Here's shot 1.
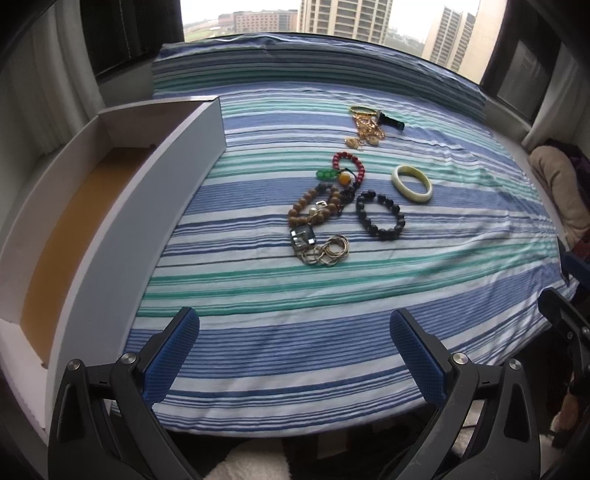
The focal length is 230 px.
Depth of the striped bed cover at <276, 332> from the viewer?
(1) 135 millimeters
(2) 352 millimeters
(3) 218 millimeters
(3) 218 millimeters
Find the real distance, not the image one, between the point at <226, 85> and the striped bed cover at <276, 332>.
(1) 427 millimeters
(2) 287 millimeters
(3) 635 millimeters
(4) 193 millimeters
(3) 635 millimeters
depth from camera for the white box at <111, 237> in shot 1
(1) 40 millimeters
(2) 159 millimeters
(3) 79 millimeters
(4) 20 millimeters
(2) 159 millimeters
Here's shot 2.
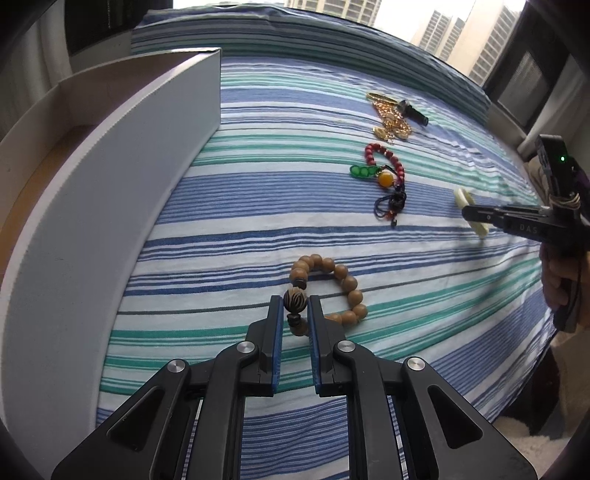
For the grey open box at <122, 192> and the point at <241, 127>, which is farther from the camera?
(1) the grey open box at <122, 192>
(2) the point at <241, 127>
(2) the point at <241, 127>
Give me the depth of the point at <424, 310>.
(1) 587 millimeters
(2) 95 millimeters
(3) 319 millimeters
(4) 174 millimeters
(4) 174 millimeters
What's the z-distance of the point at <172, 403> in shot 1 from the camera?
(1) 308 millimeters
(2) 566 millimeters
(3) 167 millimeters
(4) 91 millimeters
(3) 167 millimeters
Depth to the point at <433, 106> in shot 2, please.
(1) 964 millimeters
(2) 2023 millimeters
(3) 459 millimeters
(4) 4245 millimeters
(3) 459 millimeters
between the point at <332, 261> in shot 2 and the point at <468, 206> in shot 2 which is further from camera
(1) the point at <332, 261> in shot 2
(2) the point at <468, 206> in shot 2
(2) the point at <468, 206> in shot 2
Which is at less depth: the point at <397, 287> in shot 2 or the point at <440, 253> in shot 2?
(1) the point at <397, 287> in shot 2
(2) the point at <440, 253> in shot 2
(1) the point at <397, 287> in shot 2
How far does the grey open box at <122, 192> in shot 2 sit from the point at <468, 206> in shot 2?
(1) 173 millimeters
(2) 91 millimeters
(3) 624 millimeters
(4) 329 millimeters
(4) 329 millimeters
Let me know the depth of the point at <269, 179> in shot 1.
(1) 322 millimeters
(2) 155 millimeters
(1) 322 millimeters
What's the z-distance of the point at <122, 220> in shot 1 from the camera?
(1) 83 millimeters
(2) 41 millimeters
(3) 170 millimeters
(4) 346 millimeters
(3) 170 millimeters
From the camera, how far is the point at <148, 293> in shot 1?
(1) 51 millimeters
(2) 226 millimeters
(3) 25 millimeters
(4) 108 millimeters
(2) 226 millimeters
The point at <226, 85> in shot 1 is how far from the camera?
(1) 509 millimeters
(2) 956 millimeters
(1) 509 millimeters
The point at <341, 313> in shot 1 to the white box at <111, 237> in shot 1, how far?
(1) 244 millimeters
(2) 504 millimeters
(1) 244 millimeters
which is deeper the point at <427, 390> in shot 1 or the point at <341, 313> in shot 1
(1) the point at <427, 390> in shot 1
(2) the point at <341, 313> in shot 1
(2) the point at <341, 313> in shot 1
